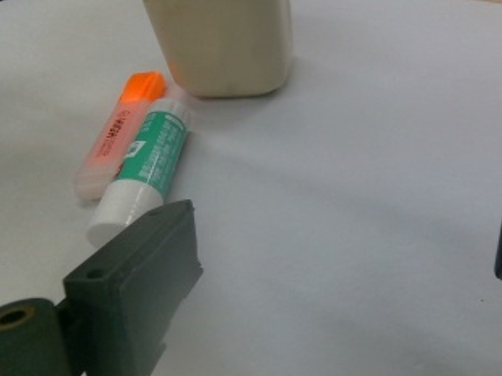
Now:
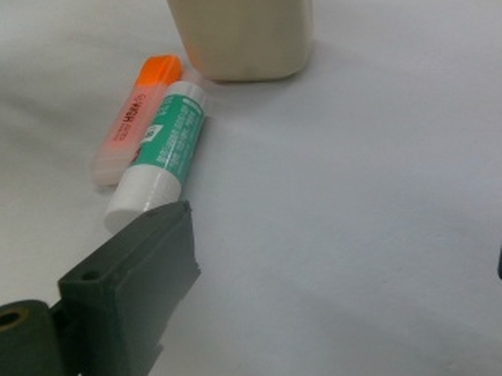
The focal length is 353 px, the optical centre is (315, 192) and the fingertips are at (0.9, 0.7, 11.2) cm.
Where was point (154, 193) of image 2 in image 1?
[136, 207]
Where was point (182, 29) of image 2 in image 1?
[164, 46]
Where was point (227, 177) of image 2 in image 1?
[209, 190]
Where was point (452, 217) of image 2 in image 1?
[438, 224]
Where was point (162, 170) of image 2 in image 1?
[145, 185]
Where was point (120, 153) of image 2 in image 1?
[103, 168]
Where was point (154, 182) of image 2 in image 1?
[137, 196]
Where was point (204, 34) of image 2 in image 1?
[186, 53]
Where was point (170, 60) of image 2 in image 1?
[154, 77]
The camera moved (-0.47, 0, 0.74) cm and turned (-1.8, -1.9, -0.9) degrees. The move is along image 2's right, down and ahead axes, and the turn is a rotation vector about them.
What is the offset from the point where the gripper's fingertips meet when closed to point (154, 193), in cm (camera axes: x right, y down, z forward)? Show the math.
In image 1: (136, 207)
Lens distortion: small
Corrected for the turn = (136, 207) rotated by (1.8, 1.9, 0.9) degrees = (150, 193)
Parallax in x = 150 - 154 = -4 px, too small to triangulate
Depth ~ 14.9 cm
Right of the camera = (x - centre x) * depth / focal length = (154 - 315) * 14.9 / 353 = -6.8 cm
Down from the camera = (y - centre y) * depth / focal length = (193 - 192) * 14.9 / 353 = 0.0 cm
Offset = (right, down, depth) - fingertips = (-6.8, 0.0, 14.9) - (0.9, 0.7, 11.2) = (-7.7, -0.7, 3.7) cm
Between the fingers? no
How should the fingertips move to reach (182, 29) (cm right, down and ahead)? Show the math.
In image 1: (164, 46)
Lens distortion: small
Corrected for the turn = (164, 46) rotated by (1.8, 1.9, 0.9) degrees = (178, 33)
Parallax in x = 178 - 182 = -4 px, too small to triangulate
Depth ~ 21.5 cm
Right of the camera = (x - centre x) * depth / focal length = (182 - 315) * 21.5 / 353 = -8.1 cm
Down from the camera = (y - centre y) * depth / focal length = (29 - 192) * 21.5 / 353 = -9.9 cm
Offset = (right, down, depth) - fingertips = (-8.1, -9.9, 21.5) - (0.9, 0.7, 11.2) = (-9.0, -10.6, 10.3) cm
Between the fingers? no
